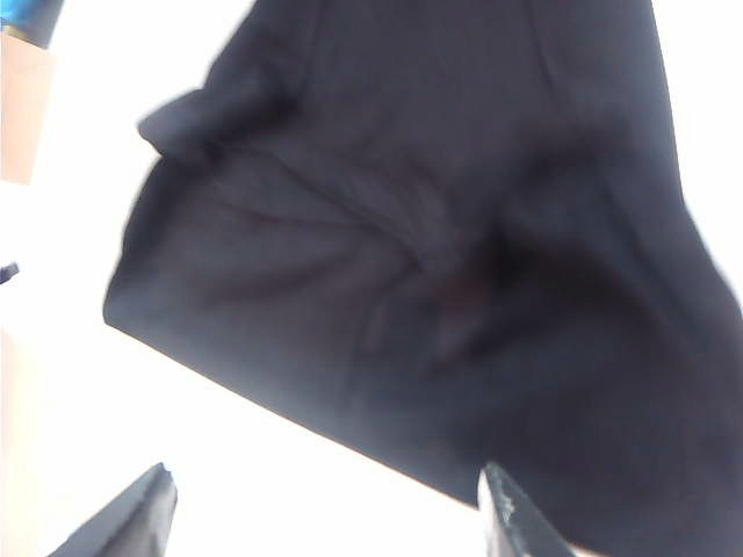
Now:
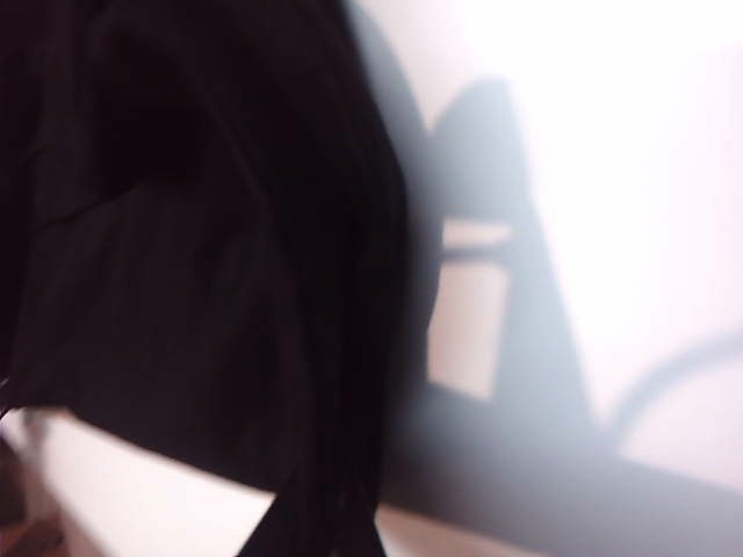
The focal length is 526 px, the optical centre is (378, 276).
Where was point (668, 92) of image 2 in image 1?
out of view
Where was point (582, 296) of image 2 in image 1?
out of view
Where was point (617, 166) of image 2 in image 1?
out of view
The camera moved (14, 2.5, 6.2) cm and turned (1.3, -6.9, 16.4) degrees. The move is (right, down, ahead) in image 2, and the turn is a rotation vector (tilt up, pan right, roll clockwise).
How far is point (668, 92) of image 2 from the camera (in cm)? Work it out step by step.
In image 1: out of view, so can't triangulate
Estimated depth ≈ 8.1 cm
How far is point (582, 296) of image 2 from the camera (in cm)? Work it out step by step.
In image 1: out of view, so can't triangulate
Estimated depth ≈ 9.3 cm
